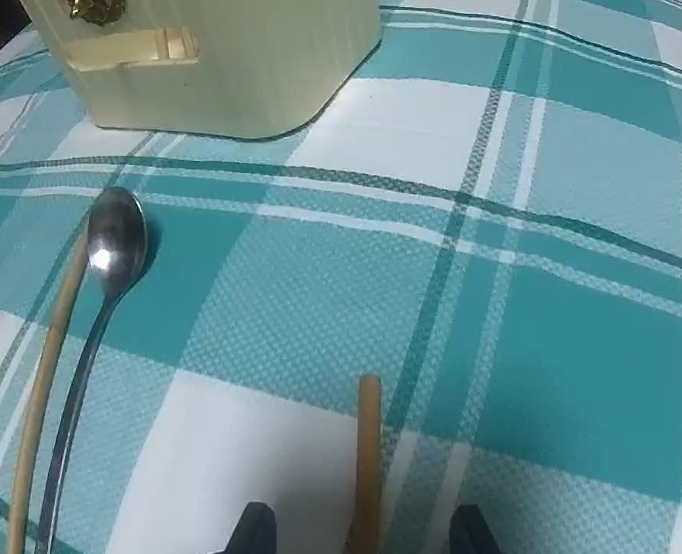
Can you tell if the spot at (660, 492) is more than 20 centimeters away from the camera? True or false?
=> False.
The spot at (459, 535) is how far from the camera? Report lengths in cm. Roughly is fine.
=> 10 centimeters.
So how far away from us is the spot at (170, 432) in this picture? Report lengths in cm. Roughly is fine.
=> 15 centimeters.
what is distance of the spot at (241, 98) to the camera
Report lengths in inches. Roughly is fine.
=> 8 inches.
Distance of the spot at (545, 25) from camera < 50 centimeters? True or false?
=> True.
